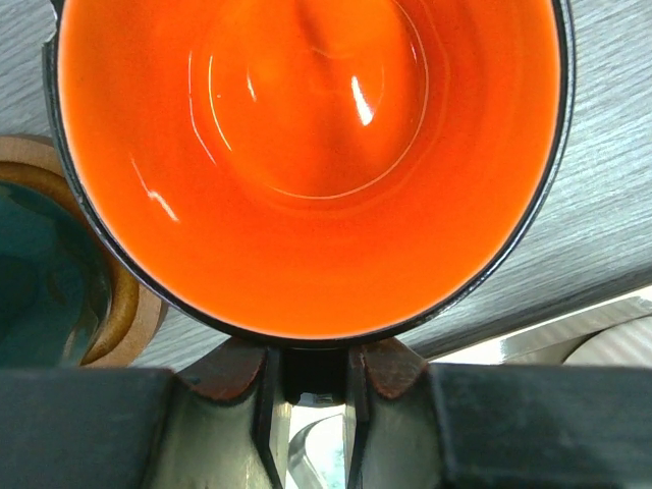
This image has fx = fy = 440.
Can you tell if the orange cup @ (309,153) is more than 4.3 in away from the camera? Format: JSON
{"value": true}
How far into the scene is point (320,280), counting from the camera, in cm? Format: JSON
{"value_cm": 10.8}
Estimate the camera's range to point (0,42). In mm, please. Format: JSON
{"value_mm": 160}
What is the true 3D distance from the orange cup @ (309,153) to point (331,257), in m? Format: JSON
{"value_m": 0.050}
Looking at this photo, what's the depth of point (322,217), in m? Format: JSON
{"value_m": 0.141}
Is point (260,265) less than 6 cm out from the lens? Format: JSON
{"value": false}
